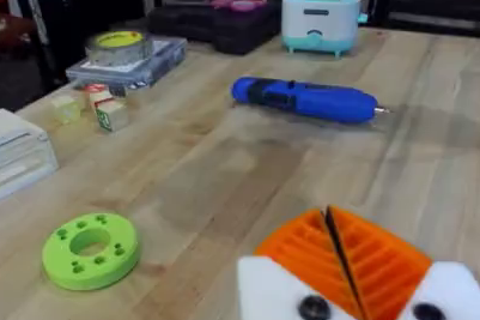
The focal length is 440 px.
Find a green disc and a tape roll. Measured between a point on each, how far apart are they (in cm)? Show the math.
Green disc: at (92, 246), depth ~ 42.4 cm
Tape roll: at (116, 48), depth ~ 70.0 cm
Offset across the image ~ 29.3 cm
Depth offset = 70.0 - 42.4 = 27.6 cm
Total distance = sqrt(offset across the image**2 + depth offset**2) = sqrt(29.3**2 + 27.6**2) = 40.3 cm
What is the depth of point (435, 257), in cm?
39.0
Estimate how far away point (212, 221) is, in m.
0.449
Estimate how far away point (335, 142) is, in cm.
55.4
